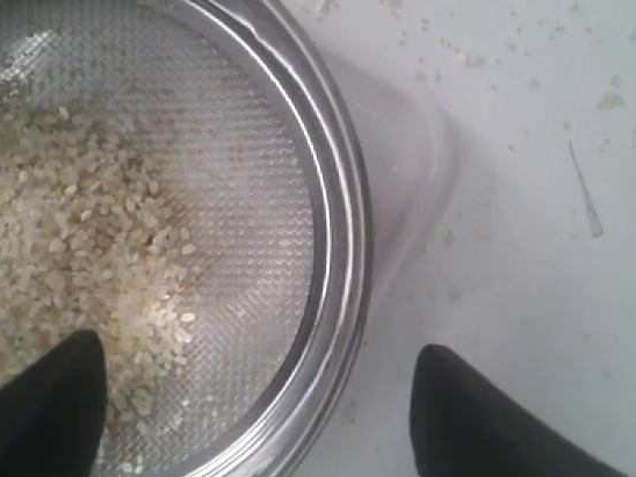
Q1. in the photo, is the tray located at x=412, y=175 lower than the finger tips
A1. No.

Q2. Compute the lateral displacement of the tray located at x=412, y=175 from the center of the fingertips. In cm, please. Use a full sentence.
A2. The horizontal offset in the image from the tool tip to the tray located at x=412, y=175 is 5.8 centimeters to the right.

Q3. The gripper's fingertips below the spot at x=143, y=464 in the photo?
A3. No.

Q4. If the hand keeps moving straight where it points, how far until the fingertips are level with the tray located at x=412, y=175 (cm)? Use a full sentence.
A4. Moving straight along its axis, the tool tip reaches the level of the tray located at x=412, y=175 after 11.2 centimeters.

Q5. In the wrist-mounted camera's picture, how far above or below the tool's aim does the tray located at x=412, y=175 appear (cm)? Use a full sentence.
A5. In the gripper's frame, the tray located at x=412, y=175 sits relative to its pointing line, up or down, at 2.4 centimeters up.

